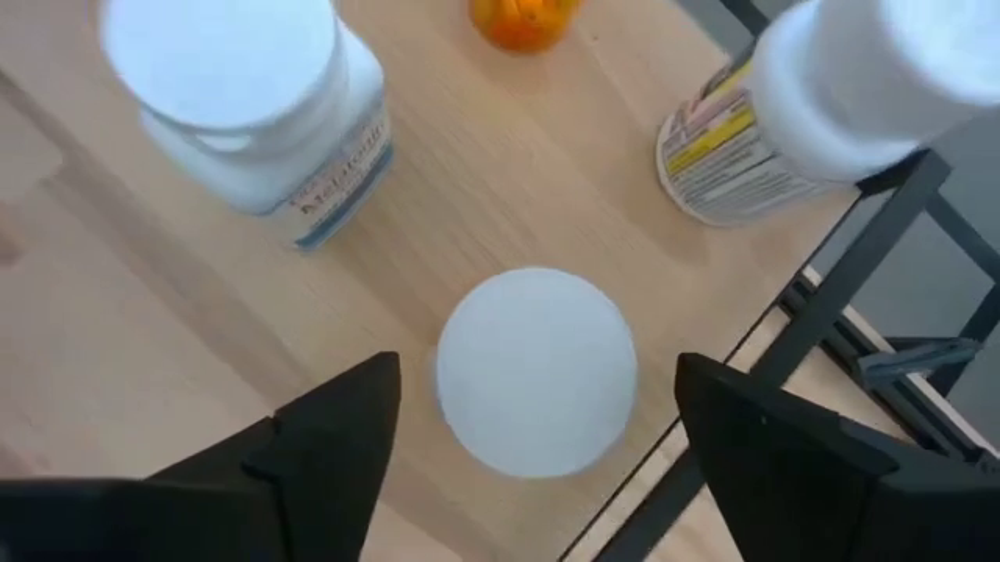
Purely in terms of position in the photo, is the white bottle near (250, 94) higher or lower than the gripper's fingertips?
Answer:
The white bottle near (250, 94) is higher in the photo.
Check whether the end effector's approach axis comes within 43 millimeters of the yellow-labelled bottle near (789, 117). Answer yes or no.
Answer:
no
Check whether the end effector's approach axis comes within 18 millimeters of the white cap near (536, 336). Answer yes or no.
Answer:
yes
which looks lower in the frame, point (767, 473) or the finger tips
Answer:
Point (767, 473) is lower in the frame.
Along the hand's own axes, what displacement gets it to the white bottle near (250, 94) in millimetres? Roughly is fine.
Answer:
Move the gripper 54 millimeters to the left, 56 millimeters up and 1 millimeter back.
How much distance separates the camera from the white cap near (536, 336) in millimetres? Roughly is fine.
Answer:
About 108 millimeters from the camera.
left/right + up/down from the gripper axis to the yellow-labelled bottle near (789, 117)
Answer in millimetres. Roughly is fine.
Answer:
The in-plane displacement from the gripper axis to the yellow-labelled bottle near (789, 117) amounts to 63 millimeters to the right and 51 millimeters up.
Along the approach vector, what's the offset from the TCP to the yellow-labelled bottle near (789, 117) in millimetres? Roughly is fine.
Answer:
39 millimeters.
